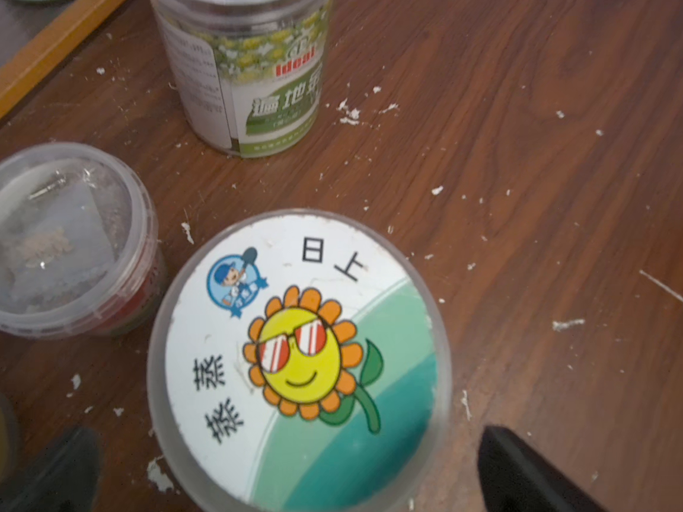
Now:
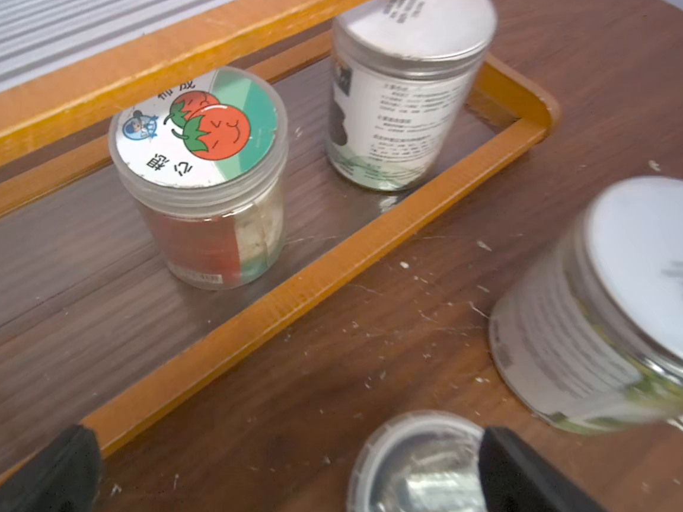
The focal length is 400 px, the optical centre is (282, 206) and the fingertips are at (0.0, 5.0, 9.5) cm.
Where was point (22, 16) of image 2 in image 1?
out of view
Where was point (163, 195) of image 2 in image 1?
out of view
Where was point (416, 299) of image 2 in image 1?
[114, 97]
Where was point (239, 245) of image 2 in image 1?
out of view
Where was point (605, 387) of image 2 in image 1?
[215, 82]
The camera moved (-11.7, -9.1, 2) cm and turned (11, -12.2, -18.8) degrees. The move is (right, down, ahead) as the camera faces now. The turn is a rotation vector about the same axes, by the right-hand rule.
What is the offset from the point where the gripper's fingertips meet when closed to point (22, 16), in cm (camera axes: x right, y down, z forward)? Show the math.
Match in image 1: out of view, so can't triangulate
Depth by eye ≈ 14.9 cm
Right of the camera ≈ -9.7 cm
Down from the camera ≈ -6.7 cm
Offset = (right, down, depth) - fingertips = (-9.7, -6.7, 14.9) - (0.0, 5.0, 9.5) = (-9.7, -11.7, 5.4) cm
Between the fingers? no
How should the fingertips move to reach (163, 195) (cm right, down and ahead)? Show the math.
Match in image 1: out of view, so can't triangulate
Depth by eye ≈ 17.9 cm
Right of the camera = (x - centre x) · depth / focal length = (163 - 282) · 17.9 / 400 = -5.3 cm
Down from the camera = (y - centre y) · depth / focal length = (195 - 206) · 17.9 / 400 = -0.5 cm
Offset = (right, down, depth) - fingertips = (-5.3, -0.5, 17.9) - (0.0, 5.0, 9.5) = (-5.3, -5.5, 8.4) cm
Between the fingers? no
